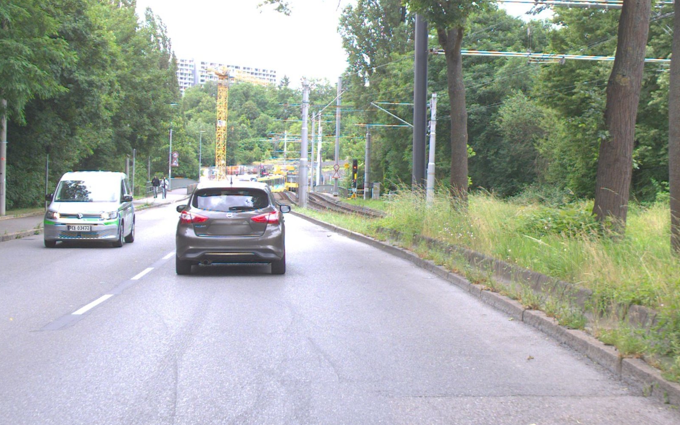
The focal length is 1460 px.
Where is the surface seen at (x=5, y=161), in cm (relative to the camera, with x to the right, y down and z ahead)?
(-1208, -183, 5271)

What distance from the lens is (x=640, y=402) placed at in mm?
10261

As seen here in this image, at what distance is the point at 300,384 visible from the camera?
36.5 feet

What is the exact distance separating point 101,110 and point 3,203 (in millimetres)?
5002

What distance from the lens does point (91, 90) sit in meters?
52.1

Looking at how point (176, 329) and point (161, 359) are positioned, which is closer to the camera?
point (161, 359)

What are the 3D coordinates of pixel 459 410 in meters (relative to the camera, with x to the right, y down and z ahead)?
(0.80, 1.33, 9.87)

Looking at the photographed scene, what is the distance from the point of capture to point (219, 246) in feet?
73.5

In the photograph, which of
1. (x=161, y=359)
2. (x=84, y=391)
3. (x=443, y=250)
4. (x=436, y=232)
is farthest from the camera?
(x=436, y=232)

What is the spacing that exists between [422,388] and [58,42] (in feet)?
115

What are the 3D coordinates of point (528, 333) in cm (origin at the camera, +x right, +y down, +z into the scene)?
(191, 121, 1486)

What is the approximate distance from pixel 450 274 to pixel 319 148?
51229 mm

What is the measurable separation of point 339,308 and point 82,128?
1483 inches

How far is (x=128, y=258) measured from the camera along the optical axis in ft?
94.3

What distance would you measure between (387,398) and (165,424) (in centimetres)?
207

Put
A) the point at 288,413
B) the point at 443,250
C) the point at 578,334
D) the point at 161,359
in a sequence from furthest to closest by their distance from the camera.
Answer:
the point at 443,250 > the point at 578,334 > the point at 161,359 > the point at 288,413

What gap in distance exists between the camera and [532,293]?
1720cm

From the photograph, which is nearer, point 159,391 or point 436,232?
point 159,391

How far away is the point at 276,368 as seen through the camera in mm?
11925

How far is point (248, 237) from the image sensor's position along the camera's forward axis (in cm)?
2231

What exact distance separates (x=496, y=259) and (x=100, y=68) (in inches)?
1329

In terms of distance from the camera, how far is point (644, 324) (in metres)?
13.0

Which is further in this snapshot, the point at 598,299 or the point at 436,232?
the point at 436,232
